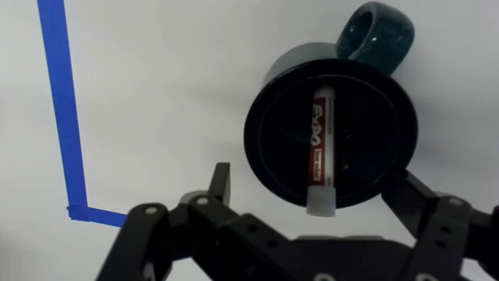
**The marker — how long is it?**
~9 cm

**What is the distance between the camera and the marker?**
~19 cm

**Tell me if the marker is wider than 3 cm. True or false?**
false

